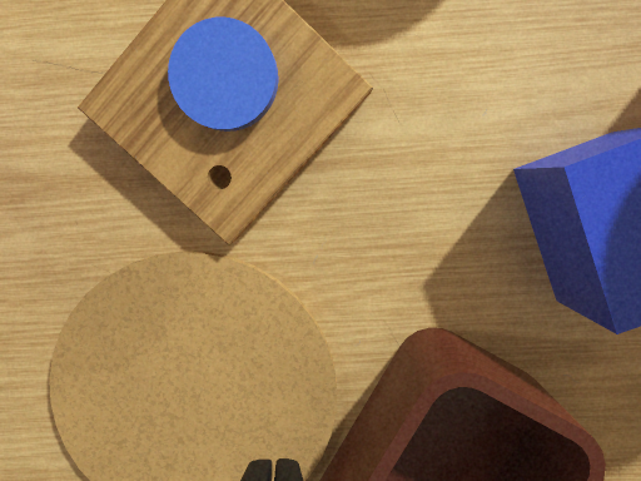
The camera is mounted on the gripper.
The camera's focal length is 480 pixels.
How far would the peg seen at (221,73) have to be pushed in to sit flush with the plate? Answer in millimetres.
7
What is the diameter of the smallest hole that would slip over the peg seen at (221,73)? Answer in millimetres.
32
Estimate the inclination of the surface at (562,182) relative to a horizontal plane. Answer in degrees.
89
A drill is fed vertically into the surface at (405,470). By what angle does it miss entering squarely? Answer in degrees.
0
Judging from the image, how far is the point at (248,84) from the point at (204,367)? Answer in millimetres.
95
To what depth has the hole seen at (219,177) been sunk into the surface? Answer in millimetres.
8
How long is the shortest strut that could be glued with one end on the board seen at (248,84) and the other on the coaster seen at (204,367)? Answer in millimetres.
5
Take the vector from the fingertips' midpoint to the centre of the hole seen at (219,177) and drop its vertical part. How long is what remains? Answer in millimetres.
82
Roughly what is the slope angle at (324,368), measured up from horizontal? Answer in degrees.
0
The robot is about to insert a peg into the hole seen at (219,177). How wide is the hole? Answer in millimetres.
8
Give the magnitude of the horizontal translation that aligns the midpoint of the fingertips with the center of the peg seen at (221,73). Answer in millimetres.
110
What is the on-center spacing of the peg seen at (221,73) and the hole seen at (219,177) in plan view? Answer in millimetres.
30
